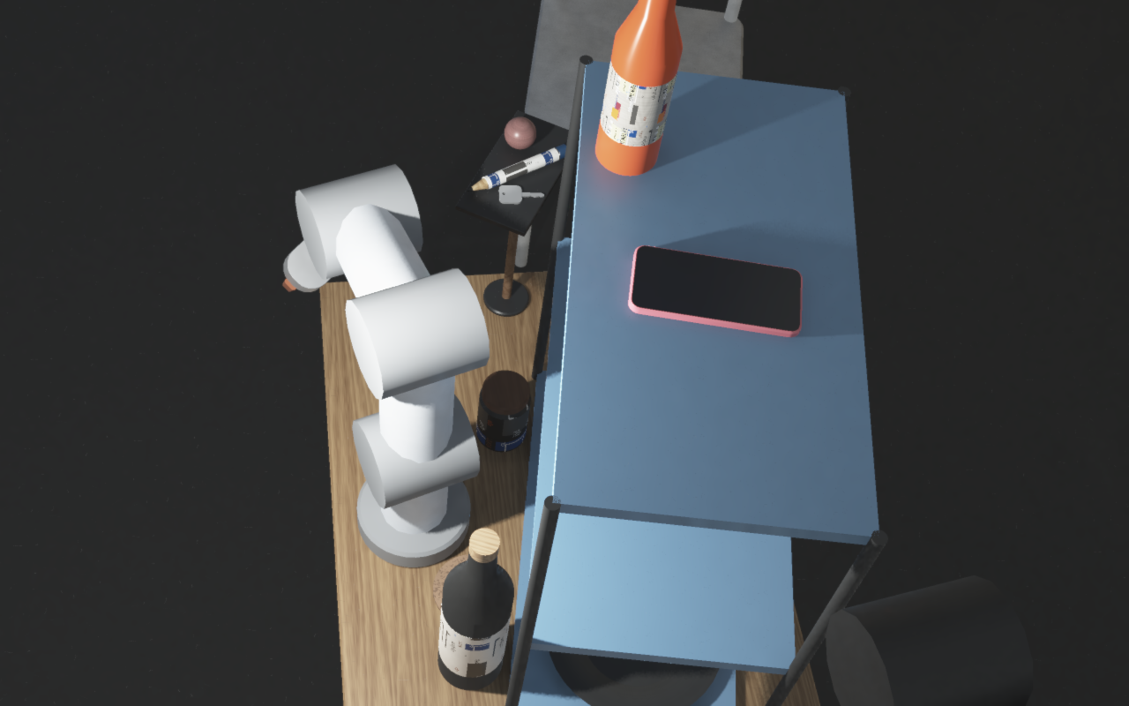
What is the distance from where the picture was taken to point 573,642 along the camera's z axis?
4.313ft

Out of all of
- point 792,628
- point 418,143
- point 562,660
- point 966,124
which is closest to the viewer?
point 792,628

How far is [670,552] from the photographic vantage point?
1381 mm

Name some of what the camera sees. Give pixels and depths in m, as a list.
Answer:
- marker (520, 168): 1.671 m
- phone (716, 291): 1.211 m

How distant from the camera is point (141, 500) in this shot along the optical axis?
2.67 metres

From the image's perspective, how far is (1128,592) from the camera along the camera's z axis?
9.137ft

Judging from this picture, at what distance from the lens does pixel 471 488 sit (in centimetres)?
173.1

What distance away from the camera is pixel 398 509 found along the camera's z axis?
5.261 feet

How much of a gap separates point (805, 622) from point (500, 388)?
121.8 cm

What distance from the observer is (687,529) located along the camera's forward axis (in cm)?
139.7

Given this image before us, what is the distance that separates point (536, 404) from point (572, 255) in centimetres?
59.0

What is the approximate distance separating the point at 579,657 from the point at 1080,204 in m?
2.32

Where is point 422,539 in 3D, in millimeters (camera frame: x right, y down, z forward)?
(-170, 224, 1645)

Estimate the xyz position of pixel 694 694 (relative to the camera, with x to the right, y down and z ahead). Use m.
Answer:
(0.149, 0.392, 1.573)

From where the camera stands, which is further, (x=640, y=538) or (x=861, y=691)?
(x=640, y=538)

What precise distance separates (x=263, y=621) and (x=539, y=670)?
3.657ft

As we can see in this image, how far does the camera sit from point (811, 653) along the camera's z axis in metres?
1.27

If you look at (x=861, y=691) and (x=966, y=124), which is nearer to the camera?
(x=861, y=691)
